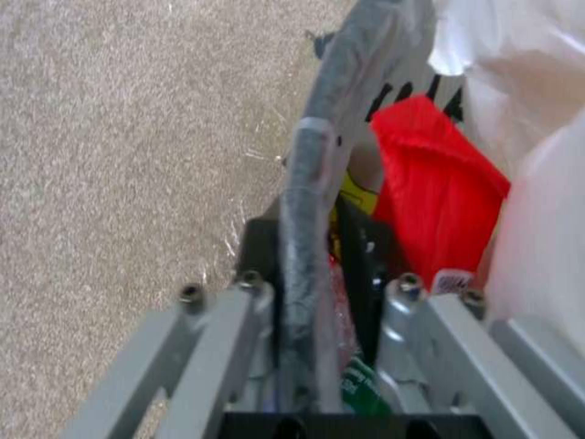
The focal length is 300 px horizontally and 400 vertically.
A straight line from the surface at (281, 117) to the surface at (248, 54) would be 8.0 cm long.
In camera coordinates, the surface at (281, 117) has a depth of 39.1 cm.
Of the surface at (116, 261) and the surface at (248, 54), the more distant from the viewpoint is the surface at (248, 54).
The estimated depth of the surface at (72, 280) from the camera is 29.4 cm.
